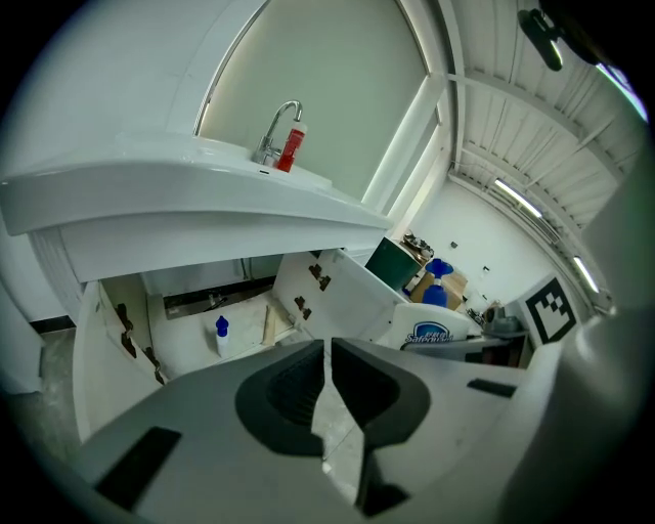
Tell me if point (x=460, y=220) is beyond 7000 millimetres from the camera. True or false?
False

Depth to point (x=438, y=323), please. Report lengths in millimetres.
134 millimetres

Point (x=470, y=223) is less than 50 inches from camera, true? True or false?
False

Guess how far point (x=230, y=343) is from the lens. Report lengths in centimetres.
49 centimetres

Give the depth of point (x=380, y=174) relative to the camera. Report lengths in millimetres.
1473 millimetres

